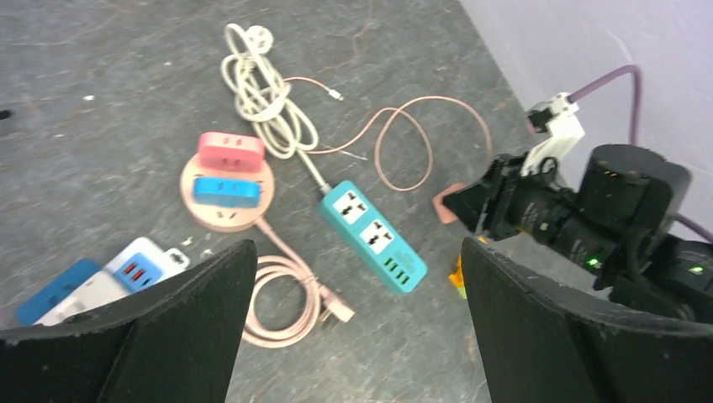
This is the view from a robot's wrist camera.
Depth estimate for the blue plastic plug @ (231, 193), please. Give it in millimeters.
Around 354mm
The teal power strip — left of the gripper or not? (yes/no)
No
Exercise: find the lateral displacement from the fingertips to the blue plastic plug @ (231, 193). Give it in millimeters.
Left 124mm
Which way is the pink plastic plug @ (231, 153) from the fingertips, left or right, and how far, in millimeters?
Left 131mm
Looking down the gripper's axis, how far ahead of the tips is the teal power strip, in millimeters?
Around 161mm
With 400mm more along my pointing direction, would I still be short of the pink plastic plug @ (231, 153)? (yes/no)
No
